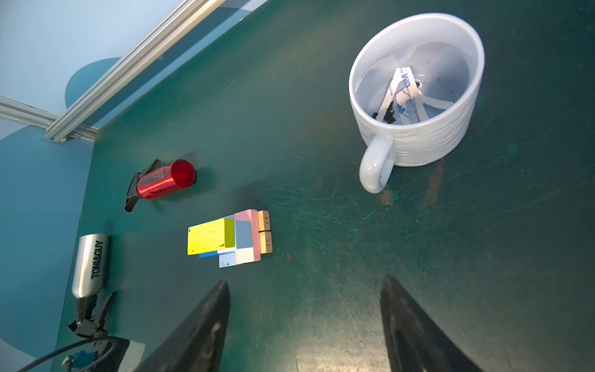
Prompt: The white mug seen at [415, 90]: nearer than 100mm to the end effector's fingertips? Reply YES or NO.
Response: NO

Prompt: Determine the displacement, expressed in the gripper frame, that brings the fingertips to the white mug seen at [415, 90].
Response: right 125mm, up 59mm, forward 169mm

